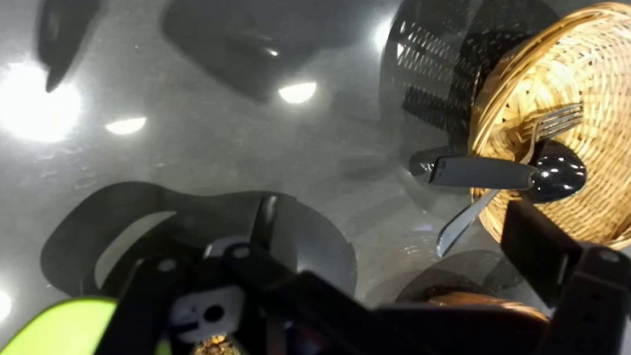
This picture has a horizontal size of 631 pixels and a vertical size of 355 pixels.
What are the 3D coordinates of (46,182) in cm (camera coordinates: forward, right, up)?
(23.7, -15.2, -0.3)

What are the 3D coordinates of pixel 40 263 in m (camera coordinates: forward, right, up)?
(0.256, -0.167, -0.052)

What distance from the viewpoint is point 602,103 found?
0.343 meters

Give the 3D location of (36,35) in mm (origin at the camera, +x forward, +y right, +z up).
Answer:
(206, -138, 70)

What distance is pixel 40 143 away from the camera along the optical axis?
22.7cm

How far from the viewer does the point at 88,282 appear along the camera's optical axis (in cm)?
27.3

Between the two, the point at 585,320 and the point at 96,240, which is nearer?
the point at 585,320

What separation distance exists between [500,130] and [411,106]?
0.088 m

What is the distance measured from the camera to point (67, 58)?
0.215 meters

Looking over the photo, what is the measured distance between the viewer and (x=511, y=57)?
0.841ft

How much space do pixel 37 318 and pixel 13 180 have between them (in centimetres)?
8.7

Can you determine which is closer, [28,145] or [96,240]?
[28,145]

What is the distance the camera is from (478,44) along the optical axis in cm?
30.3

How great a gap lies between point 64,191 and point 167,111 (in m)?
0.074

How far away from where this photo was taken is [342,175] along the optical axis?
12.29 inches

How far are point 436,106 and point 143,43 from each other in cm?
20.6

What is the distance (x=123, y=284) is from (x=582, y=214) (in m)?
0.378

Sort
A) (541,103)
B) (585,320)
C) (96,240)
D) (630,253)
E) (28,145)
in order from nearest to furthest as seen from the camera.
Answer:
(585,320)
(28,145)
(96,240)
(541,103)
(630,253)

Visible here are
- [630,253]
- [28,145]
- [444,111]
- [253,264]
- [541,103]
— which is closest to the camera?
[253,264]

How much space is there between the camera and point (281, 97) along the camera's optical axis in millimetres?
267

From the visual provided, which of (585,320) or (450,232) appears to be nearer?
(585,320)

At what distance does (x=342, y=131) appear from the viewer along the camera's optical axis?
0.969 ft

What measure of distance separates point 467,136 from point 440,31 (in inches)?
3.65
